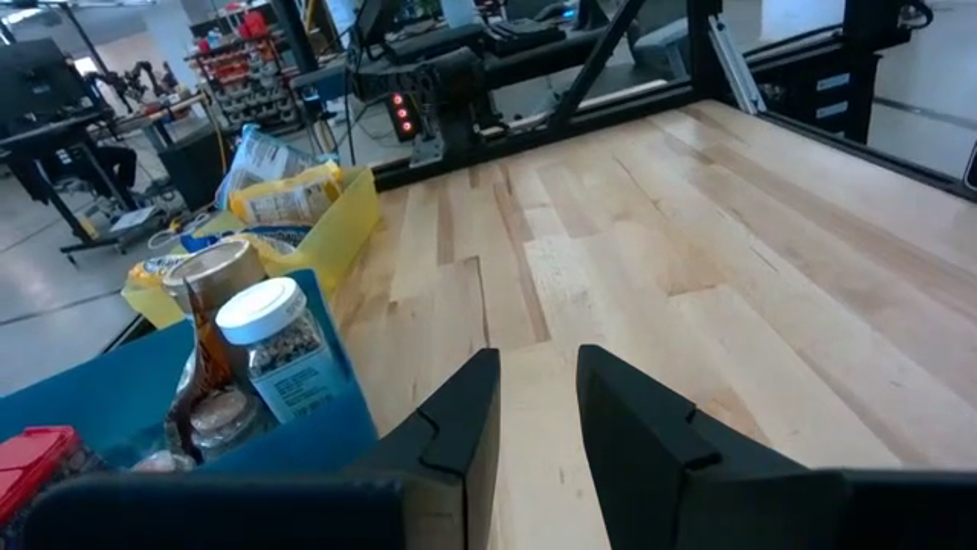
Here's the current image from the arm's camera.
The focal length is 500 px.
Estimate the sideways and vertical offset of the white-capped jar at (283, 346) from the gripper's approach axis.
left by 12.3 centimeters, then down by 6.8 centimeters
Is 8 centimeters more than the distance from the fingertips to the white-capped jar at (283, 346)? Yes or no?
no
